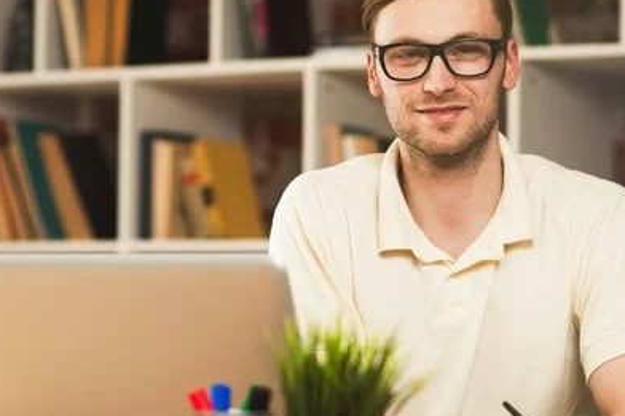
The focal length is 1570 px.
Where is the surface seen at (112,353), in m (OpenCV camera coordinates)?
(-0.20, 0.15, 1.60)

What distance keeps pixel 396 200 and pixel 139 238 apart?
1418 mm

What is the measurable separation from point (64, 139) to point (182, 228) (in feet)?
1.39

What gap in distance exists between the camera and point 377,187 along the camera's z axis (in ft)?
8.07

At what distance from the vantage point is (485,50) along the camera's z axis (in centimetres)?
239

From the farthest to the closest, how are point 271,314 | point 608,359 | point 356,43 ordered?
point 356,43, point 608,359, point 271,314

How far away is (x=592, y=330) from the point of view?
227cm

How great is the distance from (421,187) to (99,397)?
942 millimetres

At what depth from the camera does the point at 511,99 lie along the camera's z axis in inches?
132

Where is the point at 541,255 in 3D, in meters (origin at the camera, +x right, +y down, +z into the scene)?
(0.34, 0.07, 2.36)

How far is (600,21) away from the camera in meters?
3.64

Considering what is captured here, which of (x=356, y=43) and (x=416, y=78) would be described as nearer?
(x=416, y=78)

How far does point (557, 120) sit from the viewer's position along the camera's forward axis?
11.4 feet

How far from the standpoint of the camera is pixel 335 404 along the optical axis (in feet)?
4.76

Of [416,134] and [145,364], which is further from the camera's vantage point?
[416,134]

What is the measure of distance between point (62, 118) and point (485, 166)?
1.92 metres

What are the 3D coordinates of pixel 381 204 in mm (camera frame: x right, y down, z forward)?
(106, -5, 2401)

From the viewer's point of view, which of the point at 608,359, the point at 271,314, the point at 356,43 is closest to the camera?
the point at 271,314

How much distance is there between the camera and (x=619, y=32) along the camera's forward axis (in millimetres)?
3635

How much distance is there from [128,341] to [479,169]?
98cm

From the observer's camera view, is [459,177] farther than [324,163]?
No

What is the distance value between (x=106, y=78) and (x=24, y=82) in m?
0.23

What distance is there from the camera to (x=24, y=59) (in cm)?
392
